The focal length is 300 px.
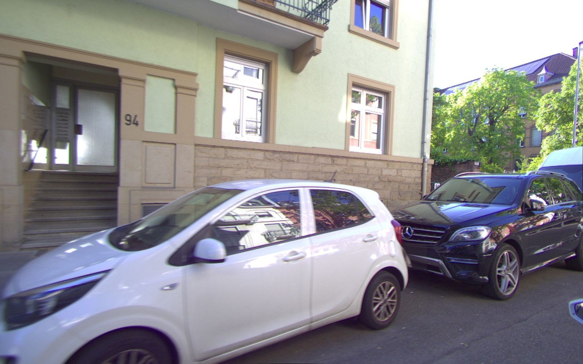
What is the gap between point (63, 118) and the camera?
7.48 meters

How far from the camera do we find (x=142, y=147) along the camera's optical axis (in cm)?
564

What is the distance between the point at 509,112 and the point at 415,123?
37.2 m

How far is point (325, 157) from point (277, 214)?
205 inches

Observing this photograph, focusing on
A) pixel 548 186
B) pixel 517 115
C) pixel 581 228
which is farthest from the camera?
pixel 517 115

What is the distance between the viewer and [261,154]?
689 cm

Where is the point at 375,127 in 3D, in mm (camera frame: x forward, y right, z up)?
(9346, 2562, 1710)

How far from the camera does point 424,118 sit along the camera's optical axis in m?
9.97

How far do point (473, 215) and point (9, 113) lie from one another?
277 inches

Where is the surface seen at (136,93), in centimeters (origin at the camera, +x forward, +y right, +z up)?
(550, -289, 160)

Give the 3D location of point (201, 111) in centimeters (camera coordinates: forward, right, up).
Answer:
(623, -193, 145)

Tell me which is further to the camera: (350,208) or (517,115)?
(517,115)

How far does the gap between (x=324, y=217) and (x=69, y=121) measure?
7.91 metres

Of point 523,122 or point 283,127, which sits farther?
point 523,122

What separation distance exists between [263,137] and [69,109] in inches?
198

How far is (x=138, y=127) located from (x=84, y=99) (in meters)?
3.47

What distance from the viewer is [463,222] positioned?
3.97 meters

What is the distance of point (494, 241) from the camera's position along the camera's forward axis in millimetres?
3900

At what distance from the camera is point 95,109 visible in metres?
7.84

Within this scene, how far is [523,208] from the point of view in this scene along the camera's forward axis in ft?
14.4

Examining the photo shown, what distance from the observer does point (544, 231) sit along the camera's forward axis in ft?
15.6

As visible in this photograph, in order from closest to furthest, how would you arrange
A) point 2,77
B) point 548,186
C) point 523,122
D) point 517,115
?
point 2,77 → point 548,186 → point 517,115 → point 523,122

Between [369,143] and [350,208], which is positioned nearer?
[350,208]
